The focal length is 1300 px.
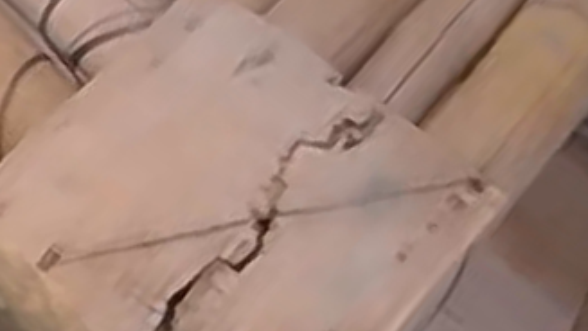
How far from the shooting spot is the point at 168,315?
68.9 cm

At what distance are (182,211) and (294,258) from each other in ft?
0.218

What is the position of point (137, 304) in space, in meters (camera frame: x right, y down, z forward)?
(-0.081, 0.073, 0.687)

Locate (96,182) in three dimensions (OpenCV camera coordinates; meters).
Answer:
(-0.110, 0.010, 0.741)

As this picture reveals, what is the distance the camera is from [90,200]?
2.406 ft

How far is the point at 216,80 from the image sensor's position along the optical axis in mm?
737

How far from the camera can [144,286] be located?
68.7 centimetres

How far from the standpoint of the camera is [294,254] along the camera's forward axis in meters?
0.686

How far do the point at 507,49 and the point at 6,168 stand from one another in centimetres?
29.8

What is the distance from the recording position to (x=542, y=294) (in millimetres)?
1193

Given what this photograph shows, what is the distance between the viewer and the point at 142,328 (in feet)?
2.248

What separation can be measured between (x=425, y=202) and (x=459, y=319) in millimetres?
818

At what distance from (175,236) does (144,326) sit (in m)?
0.049

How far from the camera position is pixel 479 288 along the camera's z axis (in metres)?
1.317

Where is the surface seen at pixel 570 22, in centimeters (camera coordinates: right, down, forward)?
(15.7, -8.2, 73.0)

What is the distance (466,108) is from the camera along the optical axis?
718 mm

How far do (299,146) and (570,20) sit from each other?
17.2 cm
